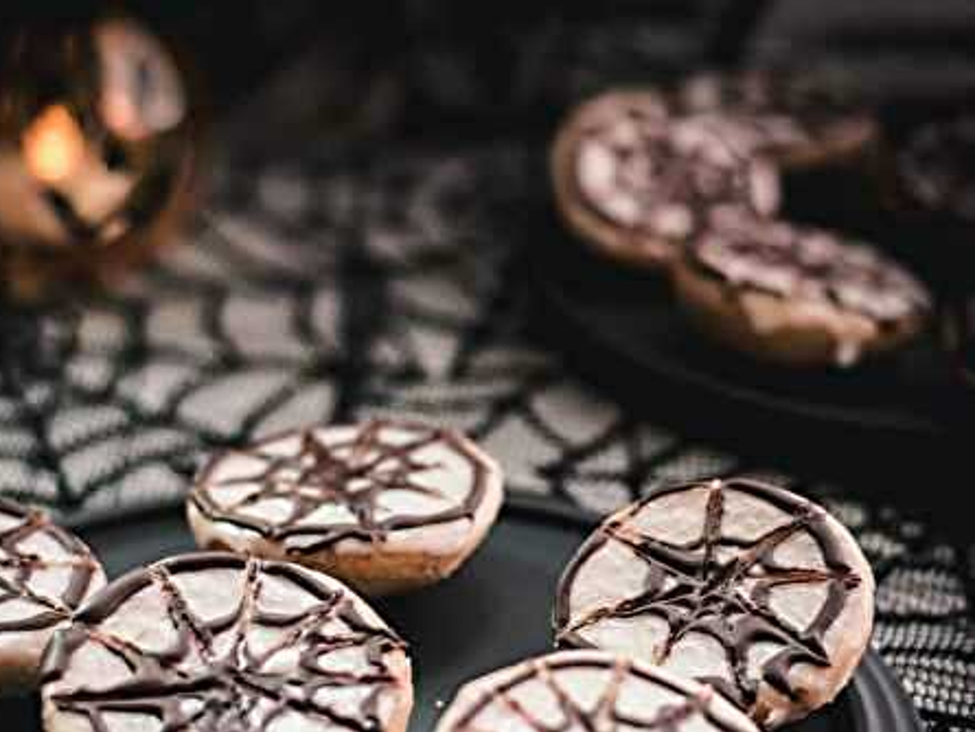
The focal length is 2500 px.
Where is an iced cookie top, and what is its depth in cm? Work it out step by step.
Pixel: (224, 676)
Opposite edges: (44, 689), (404, 671)
Size in pixels = √((404 − 44)² + (689 − 671)²) = 360 px
Real size ≈ 7.2 cm
Depth = focal length × real size / size in pixels = 2500 × 7.2 / 360 = 50.0 cm
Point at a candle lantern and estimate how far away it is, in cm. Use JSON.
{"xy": [69, 156], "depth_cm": 67.9}
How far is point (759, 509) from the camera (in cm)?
53.5
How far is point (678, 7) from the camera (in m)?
0.898
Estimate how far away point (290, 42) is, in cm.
84.7
